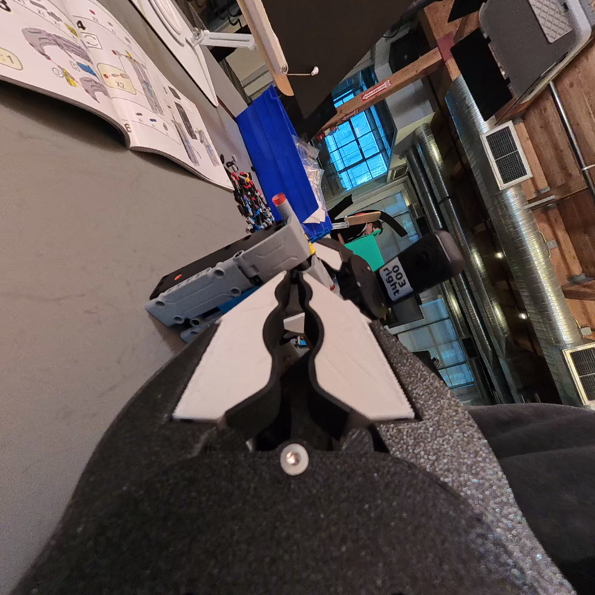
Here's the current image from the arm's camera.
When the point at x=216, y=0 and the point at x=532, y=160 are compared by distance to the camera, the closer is the point at x=216, y=0.
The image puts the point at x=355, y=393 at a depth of 0.07 m.
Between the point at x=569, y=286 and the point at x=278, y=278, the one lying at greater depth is the point at x=569, y=286.
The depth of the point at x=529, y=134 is 3.35 m.
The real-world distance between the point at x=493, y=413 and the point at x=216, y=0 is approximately 4.45 m.
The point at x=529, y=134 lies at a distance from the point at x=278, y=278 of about 4.99 m.
